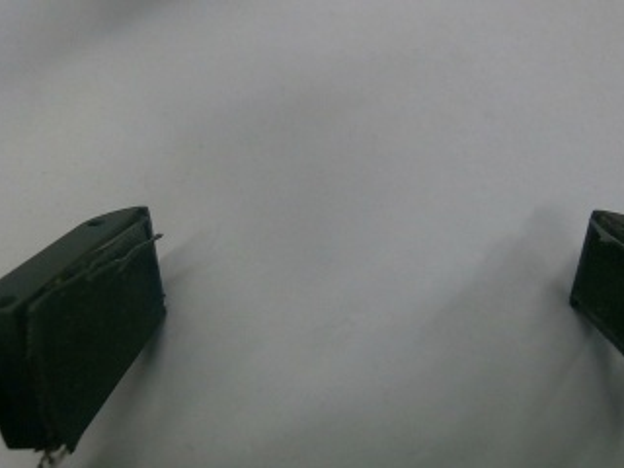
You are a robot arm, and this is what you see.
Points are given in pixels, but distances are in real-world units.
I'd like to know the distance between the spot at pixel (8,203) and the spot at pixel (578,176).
14.6 cm

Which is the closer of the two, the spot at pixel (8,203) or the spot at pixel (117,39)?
The spot at pixel (8,203)

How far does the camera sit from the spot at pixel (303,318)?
9.5 cm

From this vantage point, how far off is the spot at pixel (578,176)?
10.7 cm

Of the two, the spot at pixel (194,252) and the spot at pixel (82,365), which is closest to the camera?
The spot at pixel (82,365)

